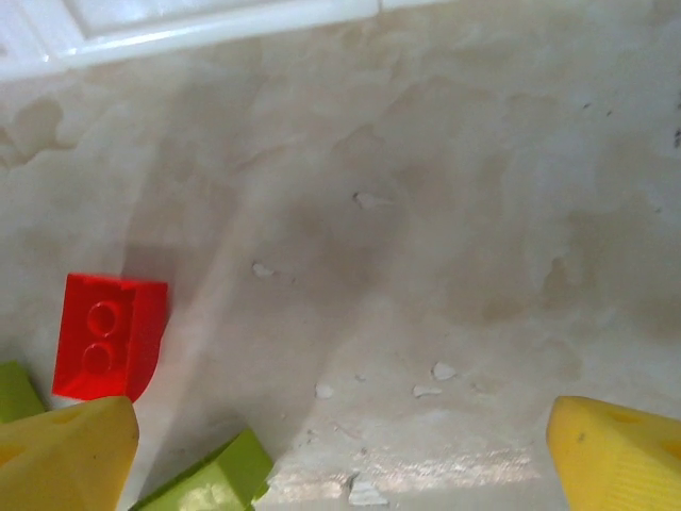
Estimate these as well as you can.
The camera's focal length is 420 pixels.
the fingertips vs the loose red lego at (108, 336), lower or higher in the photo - lower
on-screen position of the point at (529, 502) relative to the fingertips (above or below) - below
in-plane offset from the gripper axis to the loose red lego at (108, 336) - 9.0 cm to the left and 2.4 cm down
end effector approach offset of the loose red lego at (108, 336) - 6.3 cm
